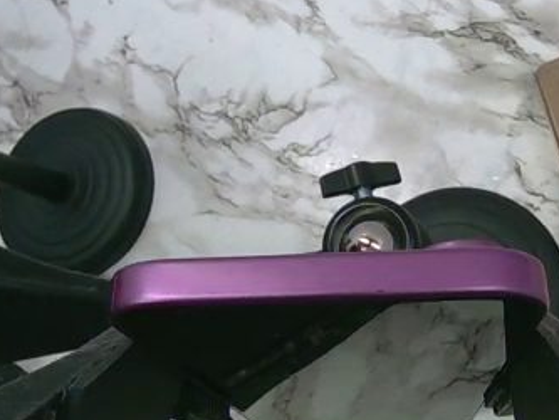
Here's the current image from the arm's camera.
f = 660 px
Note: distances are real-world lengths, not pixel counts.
Q: distance between pixel [516, 4] and pixel [128, 202]?
Answer: 25.5 centimeters
How far off is pixel [138, 44] from whoever took this picture?
Answer: 45.8 centimeters
Based on this photo, what's the distance between pixel [303, 202] and pixel [177, 400]?
Answer: 24.3 centimeters
What's the camera depth reading for pixel [277, 163]?
Answer: 39.5 centimeters
